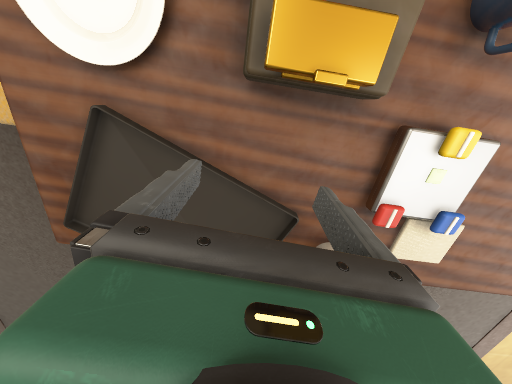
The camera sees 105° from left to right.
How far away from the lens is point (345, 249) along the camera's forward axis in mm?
124

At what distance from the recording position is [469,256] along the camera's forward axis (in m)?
0.511

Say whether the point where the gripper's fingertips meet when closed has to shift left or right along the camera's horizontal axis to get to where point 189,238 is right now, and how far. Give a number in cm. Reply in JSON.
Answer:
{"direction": "left", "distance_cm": 2.6}

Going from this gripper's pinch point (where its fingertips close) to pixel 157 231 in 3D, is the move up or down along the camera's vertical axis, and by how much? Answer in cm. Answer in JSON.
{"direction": "down", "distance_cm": 2.0}

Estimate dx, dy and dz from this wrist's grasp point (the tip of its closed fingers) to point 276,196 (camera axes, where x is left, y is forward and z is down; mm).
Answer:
(-43, 257, 17)

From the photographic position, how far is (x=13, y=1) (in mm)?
304

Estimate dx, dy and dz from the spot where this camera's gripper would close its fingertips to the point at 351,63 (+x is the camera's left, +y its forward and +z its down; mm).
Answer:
(-109, 46, -145)

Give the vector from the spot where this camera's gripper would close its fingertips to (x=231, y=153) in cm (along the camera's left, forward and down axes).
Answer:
(5.3, 21.6, -7.2)

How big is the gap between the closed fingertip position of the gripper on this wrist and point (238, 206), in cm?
27.0

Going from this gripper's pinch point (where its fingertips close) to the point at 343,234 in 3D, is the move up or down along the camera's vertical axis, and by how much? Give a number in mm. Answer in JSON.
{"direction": "down", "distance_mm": 34}

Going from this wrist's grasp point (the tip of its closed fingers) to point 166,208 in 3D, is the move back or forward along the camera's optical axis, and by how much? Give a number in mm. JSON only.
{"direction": "back", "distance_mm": 73}

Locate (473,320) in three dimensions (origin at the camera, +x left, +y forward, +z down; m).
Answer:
(-1.964, 1.775, 1.160)

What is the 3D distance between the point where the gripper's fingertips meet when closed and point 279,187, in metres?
0.252

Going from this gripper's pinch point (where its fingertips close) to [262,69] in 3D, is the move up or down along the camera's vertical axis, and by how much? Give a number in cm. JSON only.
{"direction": "up", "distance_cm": 16.2}

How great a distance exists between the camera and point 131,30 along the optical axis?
0.306 meters

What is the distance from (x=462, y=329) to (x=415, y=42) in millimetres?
2715

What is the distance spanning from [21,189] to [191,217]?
5.136 ft

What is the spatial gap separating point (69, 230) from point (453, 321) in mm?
2815

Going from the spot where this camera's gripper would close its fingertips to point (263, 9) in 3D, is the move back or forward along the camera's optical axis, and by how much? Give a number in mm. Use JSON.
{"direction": "forward", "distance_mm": 57}

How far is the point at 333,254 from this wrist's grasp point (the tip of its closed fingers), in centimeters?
11.7
